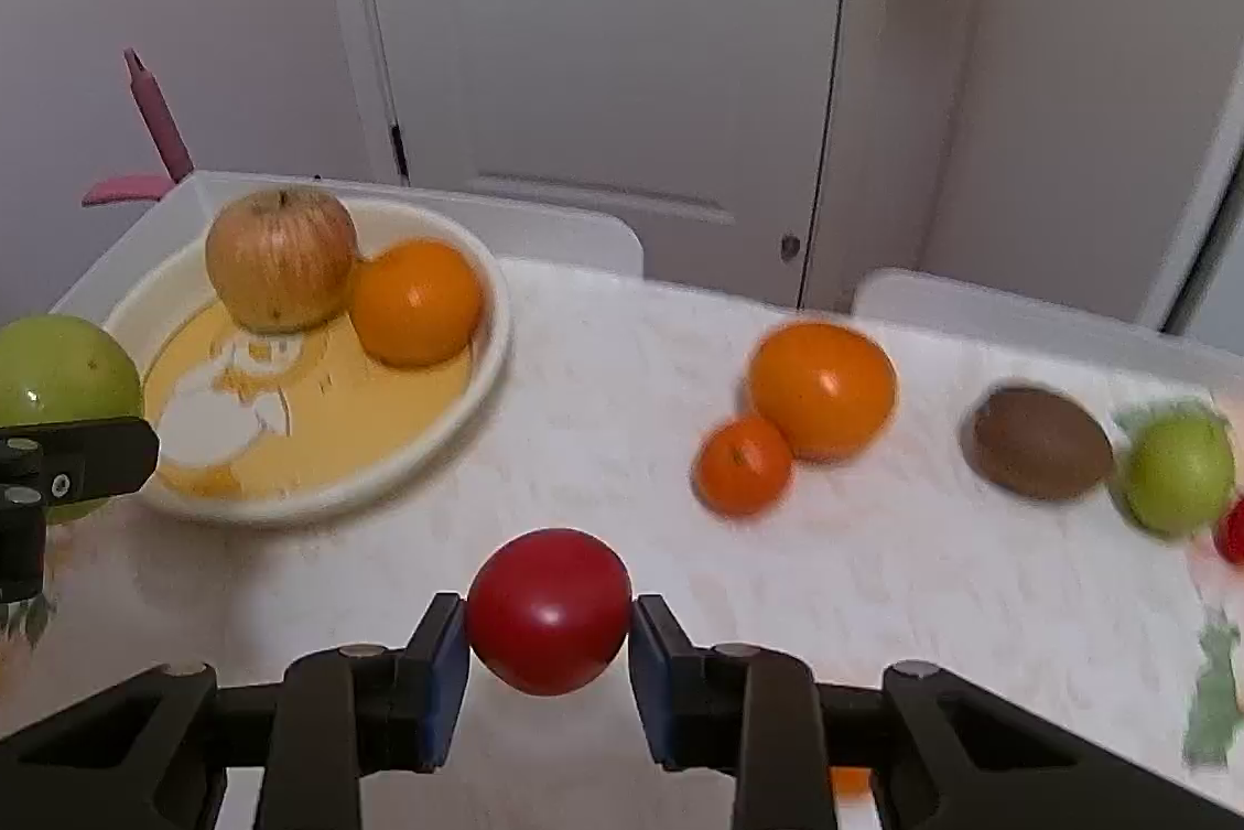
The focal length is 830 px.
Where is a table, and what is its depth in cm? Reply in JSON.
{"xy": [642, 360], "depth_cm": 36.5}
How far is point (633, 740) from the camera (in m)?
0.252
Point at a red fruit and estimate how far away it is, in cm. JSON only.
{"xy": [549, 608], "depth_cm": 13.2}
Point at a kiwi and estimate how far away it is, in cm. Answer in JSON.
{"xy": [1041, 441], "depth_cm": 28.3}
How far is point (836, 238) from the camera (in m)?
1.306
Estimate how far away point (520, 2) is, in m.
1.175
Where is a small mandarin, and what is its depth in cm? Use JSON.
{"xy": [742, 465], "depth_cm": 29.0}
